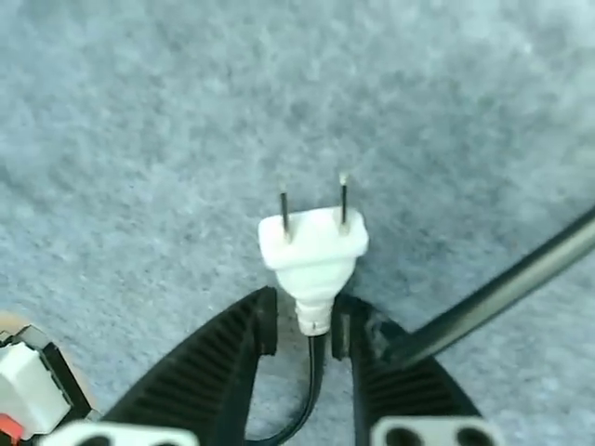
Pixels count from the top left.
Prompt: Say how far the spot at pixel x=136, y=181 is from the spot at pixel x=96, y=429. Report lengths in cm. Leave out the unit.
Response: 8.3

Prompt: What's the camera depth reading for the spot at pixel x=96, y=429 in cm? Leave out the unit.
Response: 7.4

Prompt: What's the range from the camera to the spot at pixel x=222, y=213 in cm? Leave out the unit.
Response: 13.4

